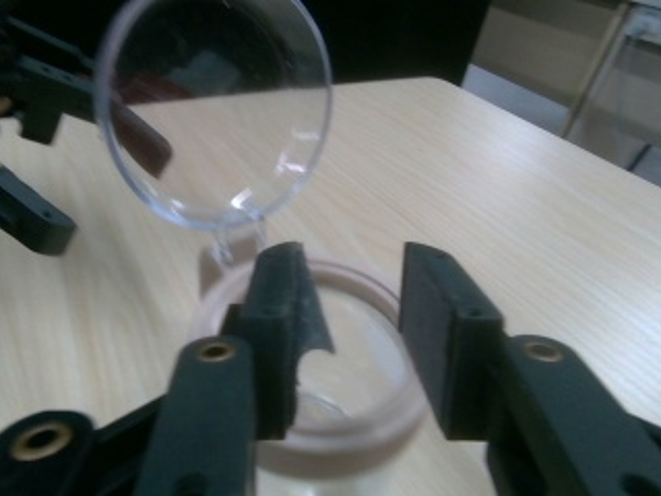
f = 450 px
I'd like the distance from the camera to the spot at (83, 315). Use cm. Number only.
25.1
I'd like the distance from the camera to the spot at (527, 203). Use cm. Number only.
42.1
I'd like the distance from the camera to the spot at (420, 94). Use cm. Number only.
61.0
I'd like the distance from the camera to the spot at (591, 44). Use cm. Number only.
148.8
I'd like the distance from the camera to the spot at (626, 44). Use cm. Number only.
141.4
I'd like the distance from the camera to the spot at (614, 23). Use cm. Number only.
141.8
